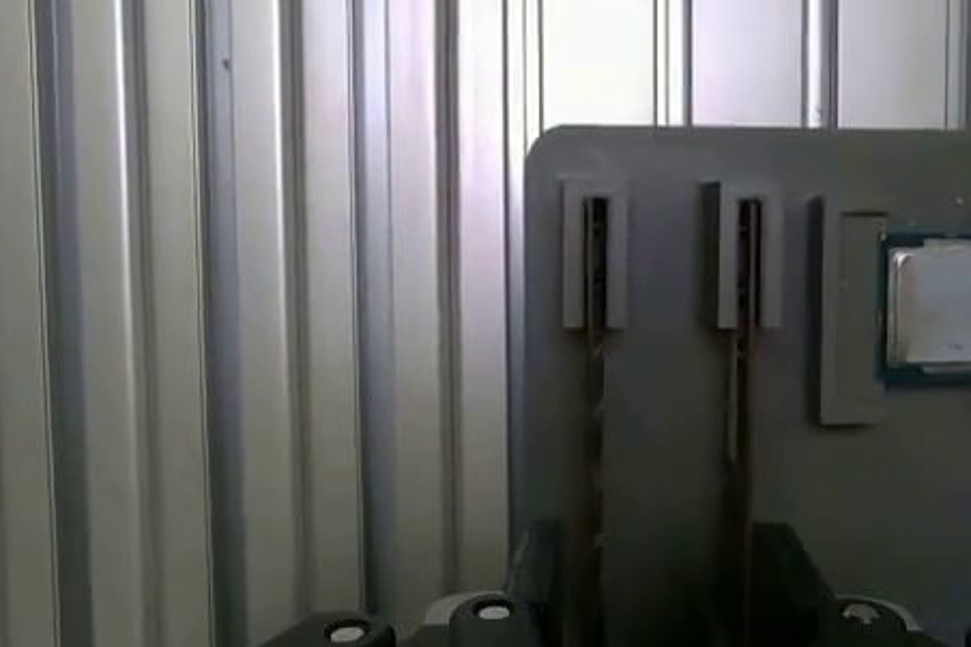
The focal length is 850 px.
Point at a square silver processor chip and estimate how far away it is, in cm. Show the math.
Location: (948, 323)
Edges: (949, 239), (949, 370)
Size in the image = 370 - 239 = 131 px
Physical size ≈ 3.3 cm
Distance from the camera = focal length × physical size / size in the image = 850 × 3.3 / 131 = 21.4 cm
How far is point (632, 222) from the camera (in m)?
0.21
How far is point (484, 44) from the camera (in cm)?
21.9
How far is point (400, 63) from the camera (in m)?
0.22
